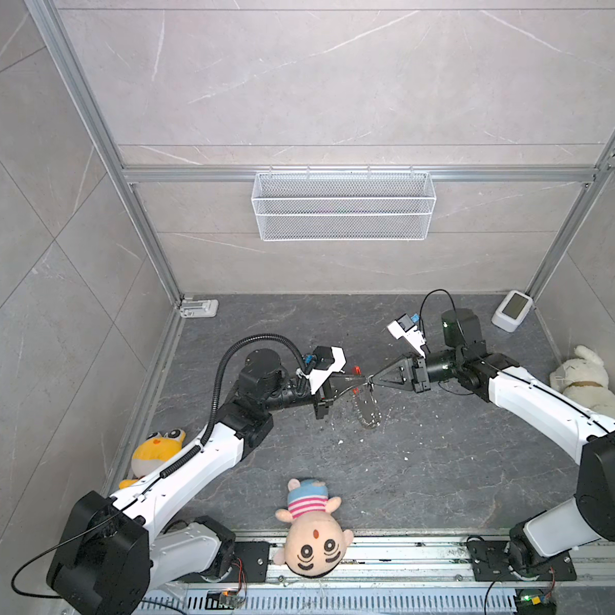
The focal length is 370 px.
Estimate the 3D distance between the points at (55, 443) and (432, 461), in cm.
80.3
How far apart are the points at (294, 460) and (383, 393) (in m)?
0.29
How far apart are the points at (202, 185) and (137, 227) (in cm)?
22.7
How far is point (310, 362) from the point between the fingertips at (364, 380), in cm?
15.4
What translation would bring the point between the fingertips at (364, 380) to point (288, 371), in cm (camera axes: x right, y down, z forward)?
-13.0, -2.6, -8.7
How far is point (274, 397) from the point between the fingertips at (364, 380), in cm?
17.2
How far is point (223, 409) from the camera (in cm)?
60.7
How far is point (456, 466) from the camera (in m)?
0.88
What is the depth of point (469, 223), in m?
1.07
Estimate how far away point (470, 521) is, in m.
0.80
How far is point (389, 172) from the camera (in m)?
0.91
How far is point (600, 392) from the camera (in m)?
0.90
